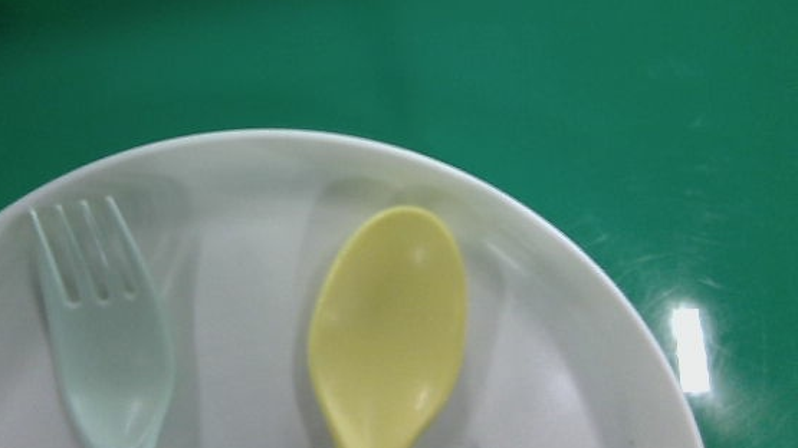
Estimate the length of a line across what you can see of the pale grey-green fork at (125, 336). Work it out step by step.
Actual size ≈ 2.5 cm
Endpoints: (52, 353), (168, 327)
Size in pixels = √((168 − 52)² + (353 − 327)²) = 119 px
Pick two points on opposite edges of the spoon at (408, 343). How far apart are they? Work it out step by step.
Actual size ≈ 3.4 cm
Endpoints: (306, 343), (465, 343)
Size in pixels = 465 − 306 = 159 px
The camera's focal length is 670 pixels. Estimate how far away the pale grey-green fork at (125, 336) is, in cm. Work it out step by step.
Depth = focal length × actual size / size in pixels = 670 × 2.5 / 119 = 14.1 cm
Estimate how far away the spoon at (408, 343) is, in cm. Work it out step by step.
Depth = focal length × actual size / size in pixels = 670 × 3.4 / 159 = 14.3 cm
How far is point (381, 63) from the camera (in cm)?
15.4
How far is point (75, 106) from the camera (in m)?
0.15
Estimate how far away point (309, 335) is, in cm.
14.3
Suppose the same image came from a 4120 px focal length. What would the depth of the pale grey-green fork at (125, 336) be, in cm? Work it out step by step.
Depth = focal length × actual size / size in pixels = 4120 × 2.5 / 119 = 86.6 cm
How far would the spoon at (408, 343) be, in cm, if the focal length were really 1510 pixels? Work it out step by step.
Depth = focal length × actual size / size in pixels = 1510 × 3.4 / 159 = 32.3 cm
